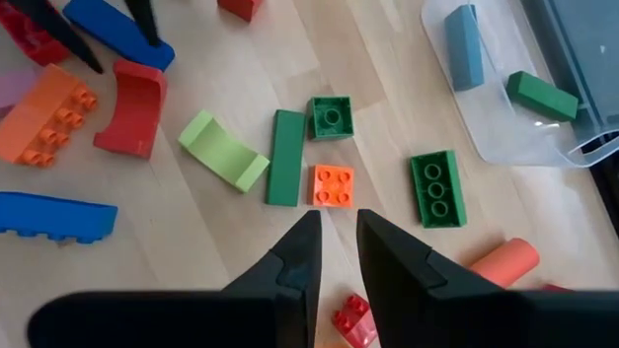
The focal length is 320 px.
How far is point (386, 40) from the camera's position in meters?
0.298

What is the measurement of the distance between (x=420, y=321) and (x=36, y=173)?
0.872ft

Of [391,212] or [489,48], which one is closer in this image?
[391,212]

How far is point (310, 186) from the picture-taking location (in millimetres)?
258

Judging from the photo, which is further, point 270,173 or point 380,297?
point 270,173

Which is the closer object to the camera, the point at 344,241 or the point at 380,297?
the point at 380,297

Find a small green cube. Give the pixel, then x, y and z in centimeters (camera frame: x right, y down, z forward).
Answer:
[332,116], at (1.8, -4.6, 26.1)

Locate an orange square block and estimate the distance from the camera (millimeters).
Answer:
(334,185), 252 millimeters

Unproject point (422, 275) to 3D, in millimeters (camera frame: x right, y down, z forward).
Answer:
(22, 20, 63)

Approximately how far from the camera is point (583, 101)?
0.330 meters

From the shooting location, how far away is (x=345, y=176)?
255 millimetres

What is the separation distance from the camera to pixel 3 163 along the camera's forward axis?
8.47 inches

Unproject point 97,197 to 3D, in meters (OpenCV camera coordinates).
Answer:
(-0.153, 0.017, 0.228)

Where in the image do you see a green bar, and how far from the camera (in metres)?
[285, 157], 0.250 metres

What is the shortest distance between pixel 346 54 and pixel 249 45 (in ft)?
0.279

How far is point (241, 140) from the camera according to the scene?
257 mm

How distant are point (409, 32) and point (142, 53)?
233mm

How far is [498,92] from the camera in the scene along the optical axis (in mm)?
273

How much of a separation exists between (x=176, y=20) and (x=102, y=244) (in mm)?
180

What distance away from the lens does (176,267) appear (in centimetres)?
23.7
